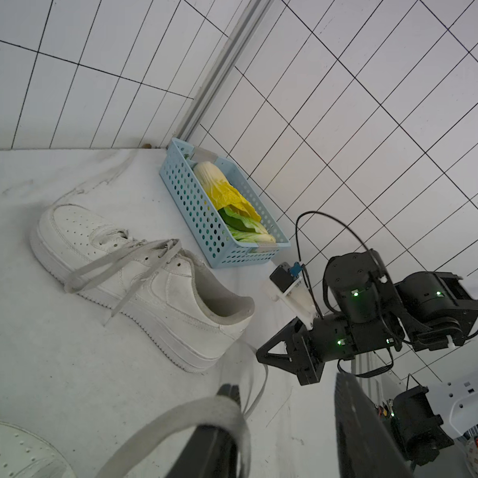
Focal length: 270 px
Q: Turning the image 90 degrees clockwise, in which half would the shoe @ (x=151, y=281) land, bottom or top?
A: Top
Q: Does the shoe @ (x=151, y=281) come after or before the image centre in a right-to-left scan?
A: After
